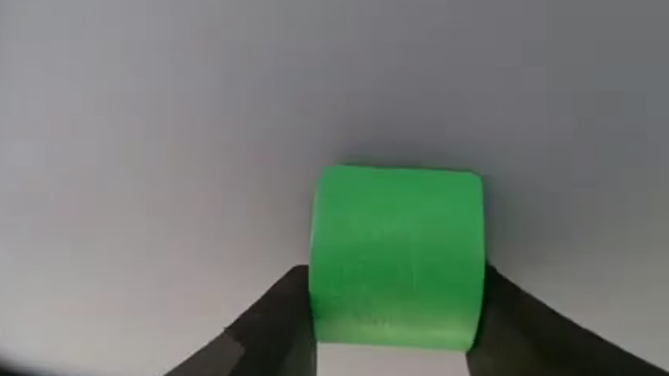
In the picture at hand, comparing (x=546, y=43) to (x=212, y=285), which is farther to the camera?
(x=212, y=285)

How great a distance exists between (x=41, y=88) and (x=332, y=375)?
0.342 ft

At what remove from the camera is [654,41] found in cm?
8.0

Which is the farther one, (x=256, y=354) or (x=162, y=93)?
(x=162, y=93)

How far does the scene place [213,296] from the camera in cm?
13.6

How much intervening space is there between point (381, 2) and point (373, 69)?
0.039ft

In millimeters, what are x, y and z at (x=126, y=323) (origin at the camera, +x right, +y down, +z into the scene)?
(-62, 40, 151)

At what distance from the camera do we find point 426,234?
3.54 inches

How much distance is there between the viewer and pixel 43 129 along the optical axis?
0.120 metres

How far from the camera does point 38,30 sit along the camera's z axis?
10.7 centimetres

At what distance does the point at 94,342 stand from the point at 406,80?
12.8 cm

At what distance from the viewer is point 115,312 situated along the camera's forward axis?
0.149 m

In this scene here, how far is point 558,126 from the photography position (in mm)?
91

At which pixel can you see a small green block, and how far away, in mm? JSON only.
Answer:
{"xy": [397, 251], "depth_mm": 90}

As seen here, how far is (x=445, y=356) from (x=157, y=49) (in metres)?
0.100

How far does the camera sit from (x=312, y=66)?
0.096 m

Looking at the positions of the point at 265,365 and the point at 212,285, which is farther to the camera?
the point at 212,285

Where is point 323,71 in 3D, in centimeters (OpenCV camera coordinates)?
(-0.2, -2.2, 9.6)
